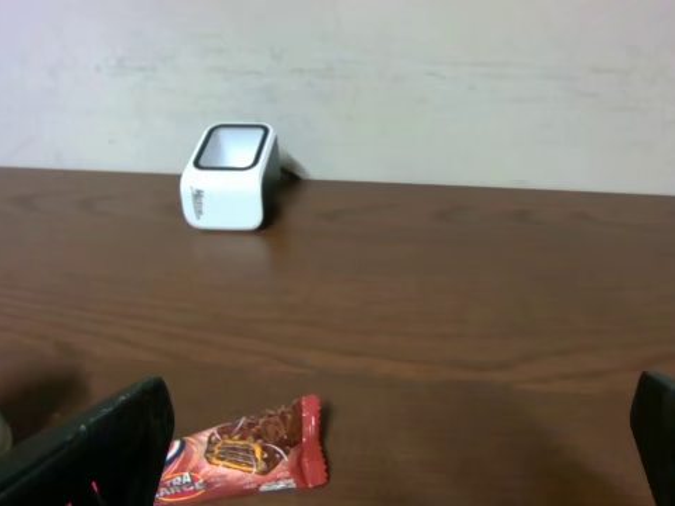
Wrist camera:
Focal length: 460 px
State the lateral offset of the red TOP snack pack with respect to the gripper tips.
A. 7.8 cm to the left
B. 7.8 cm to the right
A
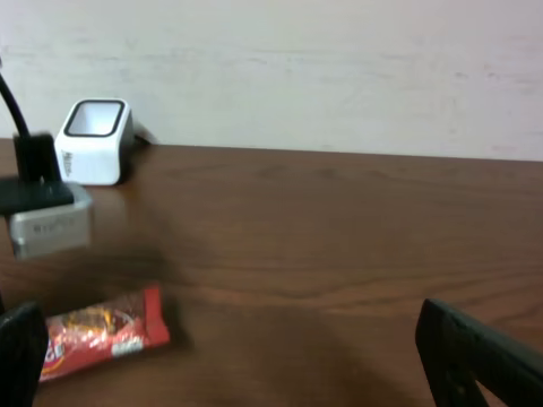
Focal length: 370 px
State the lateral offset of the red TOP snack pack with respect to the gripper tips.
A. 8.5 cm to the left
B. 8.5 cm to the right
A
